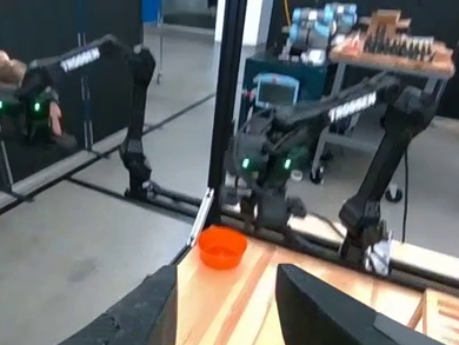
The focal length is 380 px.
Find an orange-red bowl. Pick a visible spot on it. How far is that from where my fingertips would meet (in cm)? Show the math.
Where the fingertips would meet: pixel (225, 278), depth ≈ 10.9 cm
Orange-red bowl: pixel (223, 241), depth ≈ 90.5 cm
Ahead = object depth − fingertip depth = 90.5 − 10.9 = 79.6 cm
Right of the fingertips ≈ 7.2 cm
Down from the fingertips ≈ 5.0 cm
Distance = √(ahead² + right² + down²) = √(79.6² + 7.2² + 5.0²) = 80.1 cm
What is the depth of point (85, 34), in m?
2.80
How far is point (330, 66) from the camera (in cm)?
259.0
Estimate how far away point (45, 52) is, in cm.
254.5
